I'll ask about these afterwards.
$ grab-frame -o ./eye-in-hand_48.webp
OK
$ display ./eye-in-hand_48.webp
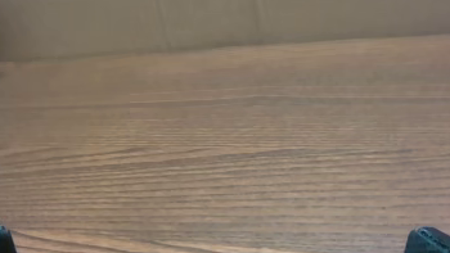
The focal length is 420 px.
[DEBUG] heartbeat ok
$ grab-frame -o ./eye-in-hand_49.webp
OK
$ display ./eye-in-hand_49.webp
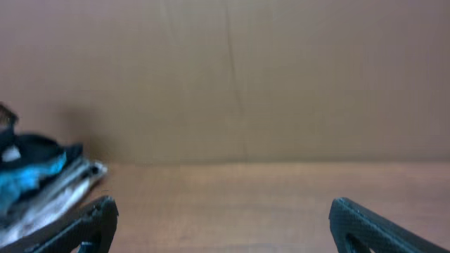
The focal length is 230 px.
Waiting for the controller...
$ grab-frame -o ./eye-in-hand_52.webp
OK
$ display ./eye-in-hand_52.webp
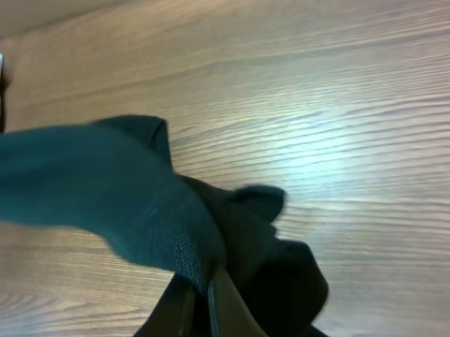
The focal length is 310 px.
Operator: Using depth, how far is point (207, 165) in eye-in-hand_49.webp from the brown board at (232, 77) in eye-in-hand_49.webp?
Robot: 285 mm
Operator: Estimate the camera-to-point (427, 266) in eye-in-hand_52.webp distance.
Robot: 375 mm
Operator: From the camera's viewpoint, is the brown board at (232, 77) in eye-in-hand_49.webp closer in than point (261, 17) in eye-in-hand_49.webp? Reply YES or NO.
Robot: NO
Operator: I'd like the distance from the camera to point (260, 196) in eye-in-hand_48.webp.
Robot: 365 mm
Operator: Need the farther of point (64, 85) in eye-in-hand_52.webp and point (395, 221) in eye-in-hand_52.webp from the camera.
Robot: point (64, 85) in eye-in-hand_52.webp
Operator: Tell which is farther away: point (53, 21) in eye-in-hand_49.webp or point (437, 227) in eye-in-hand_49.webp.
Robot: point (53, 21) in eye-in-hand_49.webp
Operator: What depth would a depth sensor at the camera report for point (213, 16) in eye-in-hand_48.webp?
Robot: 628 mm
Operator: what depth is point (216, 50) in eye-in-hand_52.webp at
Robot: 483 mm
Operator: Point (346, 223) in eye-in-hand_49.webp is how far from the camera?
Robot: 83 mm
